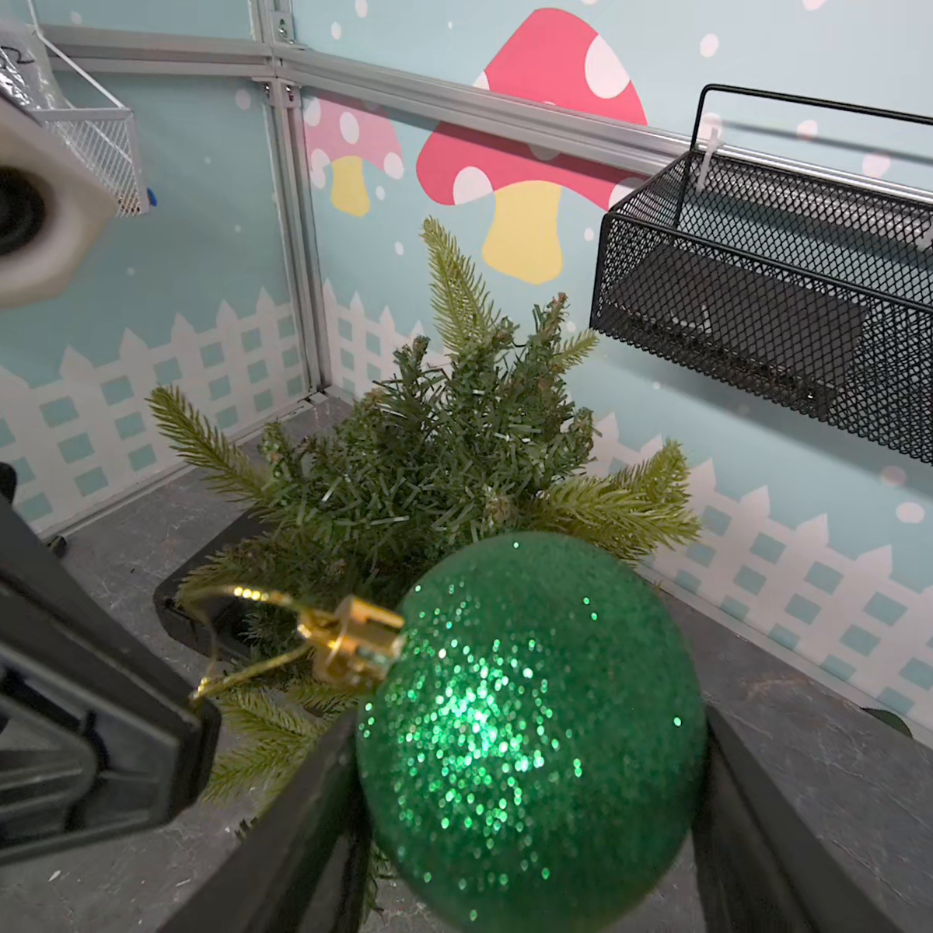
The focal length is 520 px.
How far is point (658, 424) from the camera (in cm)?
59.3
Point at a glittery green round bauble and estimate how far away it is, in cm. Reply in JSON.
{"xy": [532, 727], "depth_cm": 6.9}
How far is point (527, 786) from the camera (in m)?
0.068
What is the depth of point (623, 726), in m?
0.071
